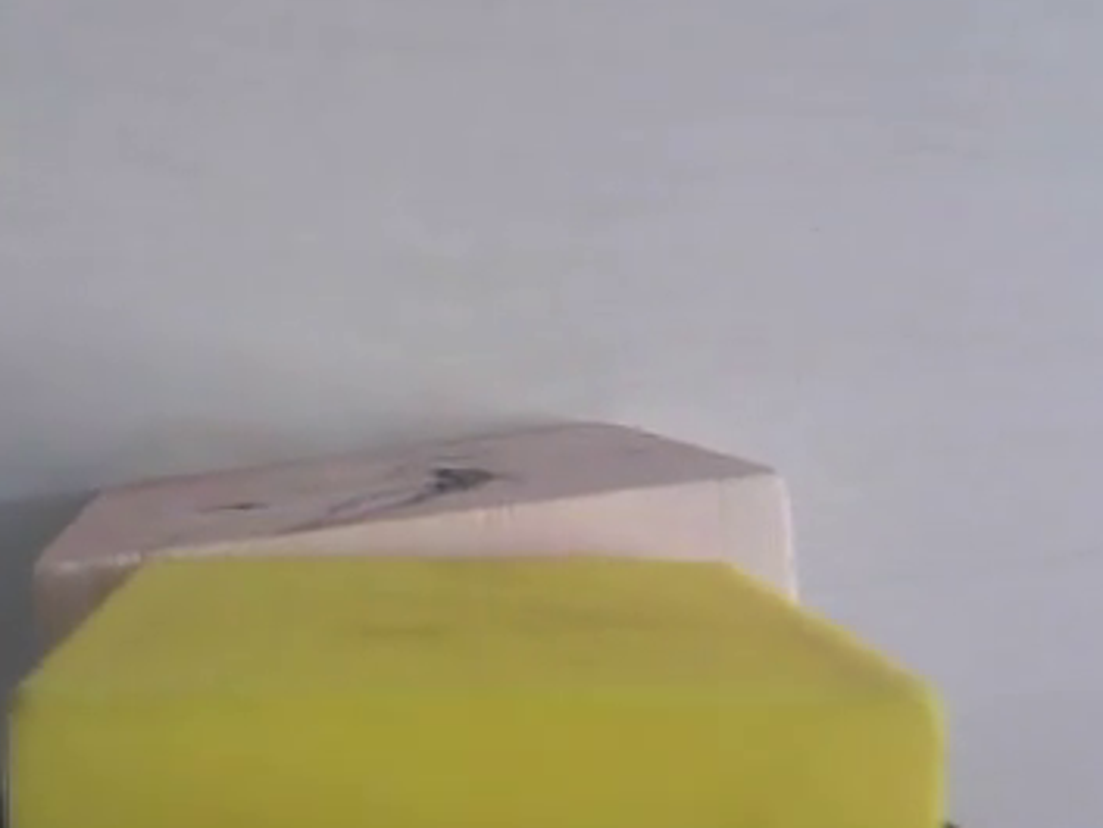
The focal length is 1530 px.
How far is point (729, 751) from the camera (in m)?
0.093
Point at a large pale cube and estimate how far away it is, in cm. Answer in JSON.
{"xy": [570, 488], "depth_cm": 16.1}
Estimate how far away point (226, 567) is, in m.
0.144
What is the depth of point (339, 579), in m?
0.139
